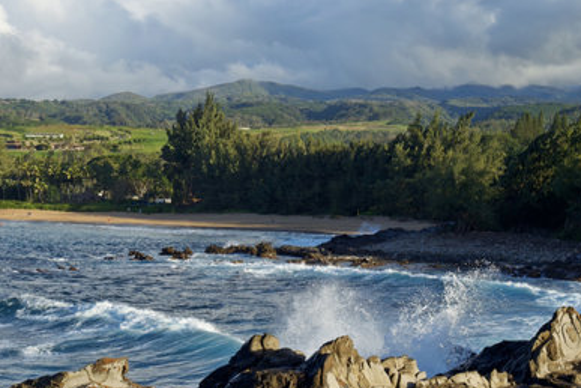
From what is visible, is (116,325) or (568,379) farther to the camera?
(116,325)

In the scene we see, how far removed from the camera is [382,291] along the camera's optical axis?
34963 mm

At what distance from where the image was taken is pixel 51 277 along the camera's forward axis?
39465mm

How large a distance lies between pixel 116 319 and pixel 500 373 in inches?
567

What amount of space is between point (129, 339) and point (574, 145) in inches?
1828

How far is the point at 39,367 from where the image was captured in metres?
18.7

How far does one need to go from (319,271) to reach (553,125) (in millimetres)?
30757

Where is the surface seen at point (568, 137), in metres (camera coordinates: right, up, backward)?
(19.91, 4.05, -62.52)

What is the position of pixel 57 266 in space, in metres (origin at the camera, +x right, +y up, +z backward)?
(-13.07, -4.11, -44.45)

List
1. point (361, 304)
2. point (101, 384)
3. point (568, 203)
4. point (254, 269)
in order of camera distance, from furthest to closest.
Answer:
point (568, 203)
point (254, 269)
point (361, 304)
point (101, 384)

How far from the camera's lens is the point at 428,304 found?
101 feet

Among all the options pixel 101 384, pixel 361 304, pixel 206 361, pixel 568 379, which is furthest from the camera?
pixel 361 304

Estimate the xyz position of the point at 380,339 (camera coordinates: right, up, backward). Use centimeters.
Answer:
(239, -395, -2257)

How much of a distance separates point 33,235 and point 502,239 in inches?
1568

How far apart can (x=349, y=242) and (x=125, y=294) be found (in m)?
28.7

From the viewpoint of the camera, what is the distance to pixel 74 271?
42478mm

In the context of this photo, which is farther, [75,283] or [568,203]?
[568,203]

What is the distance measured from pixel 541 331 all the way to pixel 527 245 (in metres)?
38.5

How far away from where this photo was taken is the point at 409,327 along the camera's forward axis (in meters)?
24.0

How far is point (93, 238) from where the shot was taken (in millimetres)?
68653

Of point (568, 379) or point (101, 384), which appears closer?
point (101, 384)

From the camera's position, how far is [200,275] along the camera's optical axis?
41.2 meters

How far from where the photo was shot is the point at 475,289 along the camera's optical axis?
113 feet
